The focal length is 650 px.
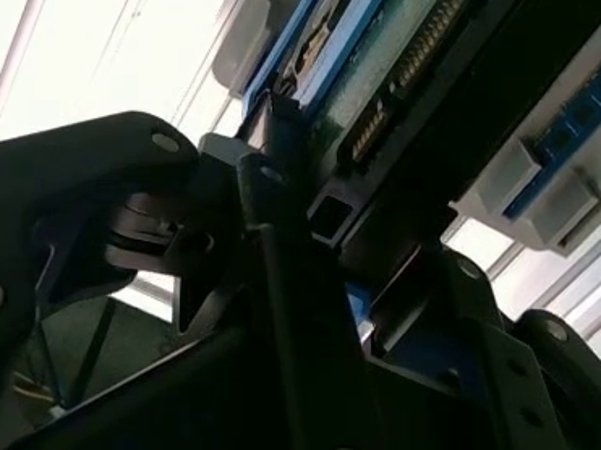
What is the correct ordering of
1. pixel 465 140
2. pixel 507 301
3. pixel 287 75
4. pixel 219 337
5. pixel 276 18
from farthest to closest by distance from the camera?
pixel 507 301 → pixel 276 18 → pixel 287 75 → pixel 465 140 → pixel 219 337

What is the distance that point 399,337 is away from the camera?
0.412 ft

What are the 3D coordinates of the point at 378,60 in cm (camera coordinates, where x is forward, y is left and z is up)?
(12.7, -1.5, 3.3)

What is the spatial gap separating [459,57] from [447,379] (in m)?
0.053

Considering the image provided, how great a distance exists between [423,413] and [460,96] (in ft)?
0.167

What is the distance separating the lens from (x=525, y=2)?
97mm

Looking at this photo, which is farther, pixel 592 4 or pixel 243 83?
pixel 243 83

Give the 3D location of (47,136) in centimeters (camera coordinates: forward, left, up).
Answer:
(9.5, 3.8, 1.3)

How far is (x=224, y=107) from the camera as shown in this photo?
32.0 cm

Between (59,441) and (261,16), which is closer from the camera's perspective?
(59,441)

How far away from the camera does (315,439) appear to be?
68 millimetres

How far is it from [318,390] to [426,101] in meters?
0.055

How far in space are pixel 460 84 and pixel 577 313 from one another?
12.86 inches

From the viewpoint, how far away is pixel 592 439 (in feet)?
0.343

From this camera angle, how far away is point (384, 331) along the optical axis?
0.129 m

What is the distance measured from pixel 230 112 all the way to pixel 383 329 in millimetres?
212

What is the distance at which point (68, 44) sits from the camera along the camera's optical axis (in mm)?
303

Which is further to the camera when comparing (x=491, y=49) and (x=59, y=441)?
(x=491, y=49)

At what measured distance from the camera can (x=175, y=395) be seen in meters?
0.074

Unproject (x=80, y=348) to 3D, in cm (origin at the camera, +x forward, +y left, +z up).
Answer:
(138.5, 47.4, -26.6)

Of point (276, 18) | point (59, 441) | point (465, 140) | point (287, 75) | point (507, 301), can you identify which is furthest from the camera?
point (507, 301)

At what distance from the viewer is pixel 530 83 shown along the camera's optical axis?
104 millimetres

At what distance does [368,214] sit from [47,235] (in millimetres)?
57
